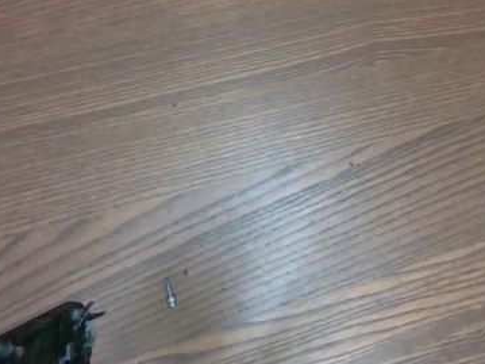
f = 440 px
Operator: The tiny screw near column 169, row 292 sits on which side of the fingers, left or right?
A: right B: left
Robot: B
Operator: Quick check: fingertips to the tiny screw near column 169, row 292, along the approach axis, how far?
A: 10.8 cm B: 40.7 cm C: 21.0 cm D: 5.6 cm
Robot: C
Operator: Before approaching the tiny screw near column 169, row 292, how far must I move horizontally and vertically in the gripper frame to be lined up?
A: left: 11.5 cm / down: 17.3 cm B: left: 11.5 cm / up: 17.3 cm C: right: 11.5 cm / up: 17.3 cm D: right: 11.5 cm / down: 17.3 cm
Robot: A
